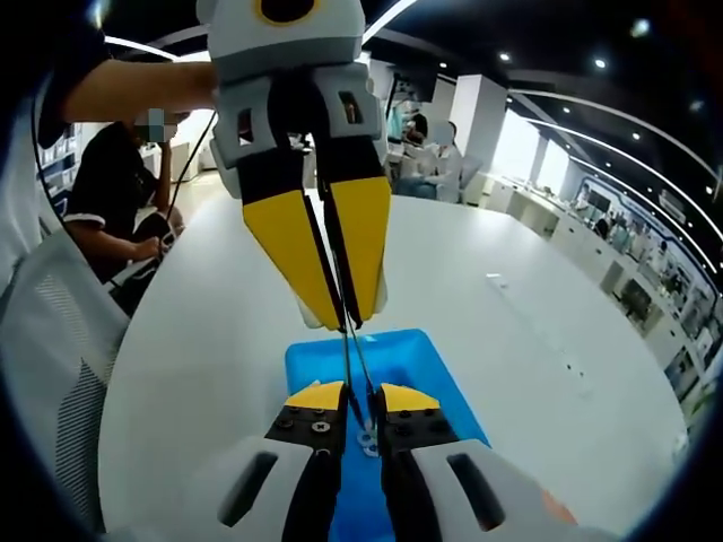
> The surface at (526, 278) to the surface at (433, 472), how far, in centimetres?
53.5 cm
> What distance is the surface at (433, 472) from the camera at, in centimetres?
4.3 cm
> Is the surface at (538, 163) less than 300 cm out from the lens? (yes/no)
No
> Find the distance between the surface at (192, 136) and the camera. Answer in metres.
2.672 m
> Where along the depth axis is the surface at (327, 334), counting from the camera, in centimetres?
25.2 cm
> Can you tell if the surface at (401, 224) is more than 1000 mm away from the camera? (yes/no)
No
